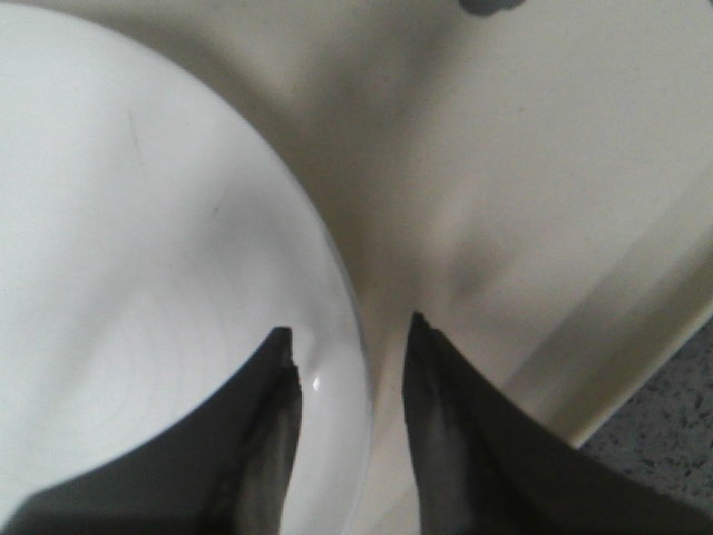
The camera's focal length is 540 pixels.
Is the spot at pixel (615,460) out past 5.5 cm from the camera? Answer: Yes
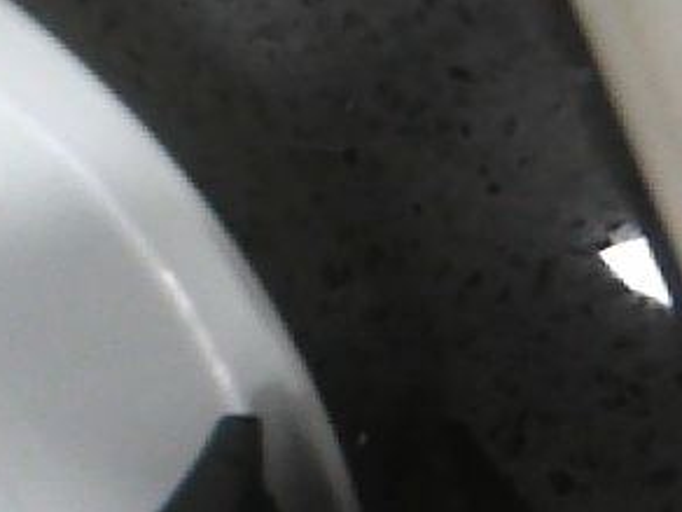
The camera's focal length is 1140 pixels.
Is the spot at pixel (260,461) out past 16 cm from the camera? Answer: No
